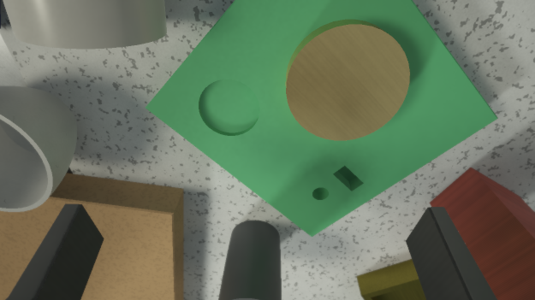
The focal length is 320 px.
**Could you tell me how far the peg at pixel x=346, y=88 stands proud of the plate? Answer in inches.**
0.4 inches.

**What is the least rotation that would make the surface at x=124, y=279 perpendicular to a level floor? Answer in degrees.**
90 degrees.

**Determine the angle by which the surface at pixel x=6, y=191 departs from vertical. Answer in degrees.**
7 degrees.

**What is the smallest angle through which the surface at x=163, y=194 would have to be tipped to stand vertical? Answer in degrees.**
0 degrees.

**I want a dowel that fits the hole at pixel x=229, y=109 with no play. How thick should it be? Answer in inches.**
1.1 inches.

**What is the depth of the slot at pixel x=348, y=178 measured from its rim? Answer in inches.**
0.3 inches.

